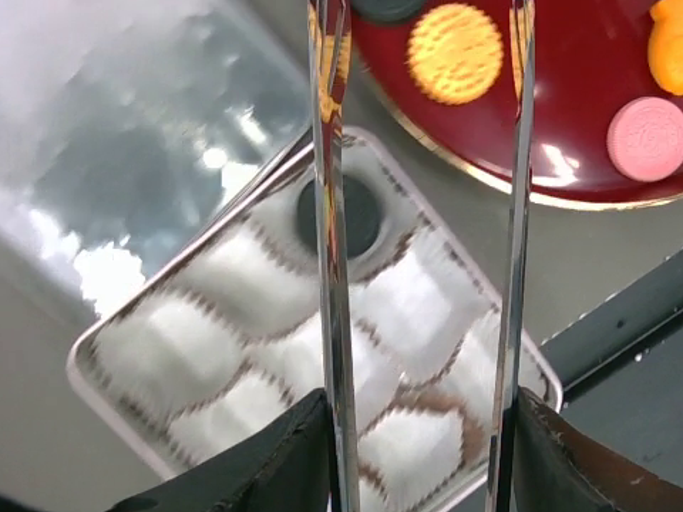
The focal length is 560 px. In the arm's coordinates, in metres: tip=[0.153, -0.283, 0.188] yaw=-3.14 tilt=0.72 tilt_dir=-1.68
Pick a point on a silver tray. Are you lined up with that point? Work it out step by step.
Silver tray: pixel (424, 306)
Spot straight below the gripper: (398, 323)
Gap right in the picture: about 0.015 m
Gap up in the picture: about 0.008 m
Picture right, in the arm's axes = (cos(yaw), sin(yaw)) = (cos(-3.14), sin(-3.14)) = (-1.000, -0.002)
Picture up, in the arm's axes = (-sin(yaw), cos(yaw)) = (0.002, -1.000)
Move = gap right * picture right + gap up * picture up = 0.015 * (-1.000, -0.002) + 0.008 * (0.002, -1.000) = (-0.015, -0.008) m
Goal = tip + move = (0.153, -0.283) + (-0.015, -0.008) = (0.138, -0.291) m
Distance to move = sqrt((-0.015)^2 + (-0.008)^2) = 0.017 m
Lined up (within 0.02 m)? 0.017 < 0.02, so yes
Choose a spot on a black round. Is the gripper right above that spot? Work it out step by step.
Black round: pixel (376, 7)
Spot straight below the gripper: (398, 323)
Gap right in the picture: about -0.009 m
Gap up in the picture: about 0.158 m
Picture right, in the arm's axes = (cos(yaw), sin(yaw)) = (cos(-3.14), sin(-3.14)) = (-1.000, -0.002)
Picture up, in the arm's axes = (-sin(yaw), cos(yaw)) = (0.002, -1.000)
Move = gap right * picture right + gap up * picture up = -0.009 * (-1.000, -0.002) + 0.158 * (0.002, -1.000) = (0.009, -0.158) m
Goal = tip + move = (0.153, -0.283) + (0.009, -0.158) = (0.162, -0.441) m
Distance to move = sqrt(0.009^2 + (-0.158)^2) = 0.158 m
Lined up (within 0.02 m)? 0.158 >= 0.02, so no
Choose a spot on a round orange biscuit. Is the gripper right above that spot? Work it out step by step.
Round orange biscuit: pixel (456, 51)
Spot straight below the gripper: (398, 323)
Gap right in the picture: about 0.032 m
Gap up in the picture: about 0.139 m
Picture right, in the arm's axes = (cos(yaw), sin(yaw)) = (cos(-3.14), sin(-3.14)) = (-1.000, -0.002)
Picture up, in the arm's axes = (-sin(yaw), cos(yaw)) = (0.002, -1.000)
Move = gap right * picture right + gap up * picture up = 0.032 * (-1.000, -0.002) + 0.139 * (0.002, -1.000) = (-0.032, -0.139) m
Goal = tip + move = (0.153, -0.283) + (-0.032, -0.139) = (0.121, -0.422) m
Distance to move = sqrt((-0.032)^2 + (-0.139)^2) = 0.143 m
Lined up (within 0.02 m)? 0.143 >= 0.02, so no
